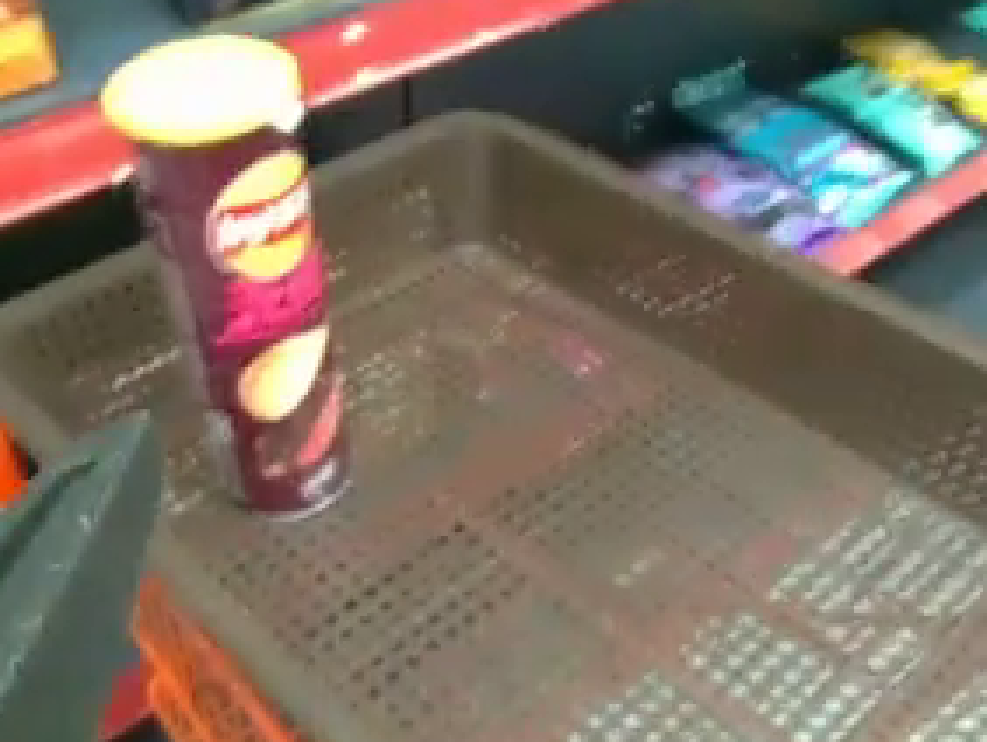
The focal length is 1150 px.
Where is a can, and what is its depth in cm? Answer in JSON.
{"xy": [201, 103], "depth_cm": 38.6}
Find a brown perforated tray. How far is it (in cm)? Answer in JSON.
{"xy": [666, 631], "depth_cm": 47.7}
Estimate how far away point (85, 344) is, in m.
0.529
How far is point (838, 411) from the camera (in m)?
0.541
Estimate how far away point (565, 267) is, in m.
0.619
